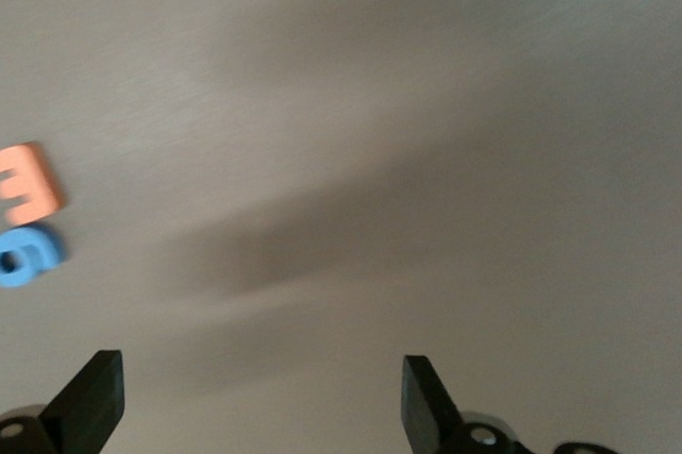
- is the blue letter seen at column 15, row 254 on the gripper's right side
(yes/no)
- No
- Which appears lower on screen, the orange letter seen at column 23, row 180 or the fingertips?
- The fingertips
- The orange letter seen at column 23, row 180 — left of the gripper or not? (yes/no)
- Yes
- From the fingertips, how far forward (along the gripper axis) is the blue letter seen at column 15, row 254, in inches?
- 2 in
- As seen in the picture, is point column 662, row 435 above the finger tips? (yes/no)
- No
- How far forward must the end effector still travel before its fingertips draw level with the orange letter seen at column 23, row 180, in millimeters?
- 40 mm
